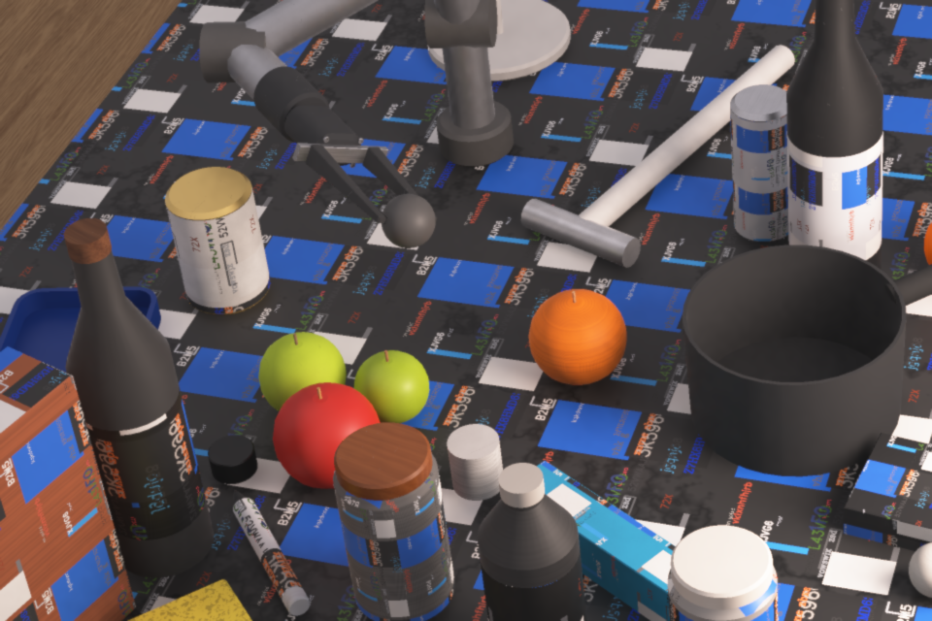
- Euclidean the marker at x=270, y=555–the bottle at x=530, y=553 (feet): 1
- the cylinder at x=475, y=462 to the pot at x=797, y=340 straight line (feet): 1
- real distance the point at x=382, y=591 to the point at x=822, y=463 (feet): 1
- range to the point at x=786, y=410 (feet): 6
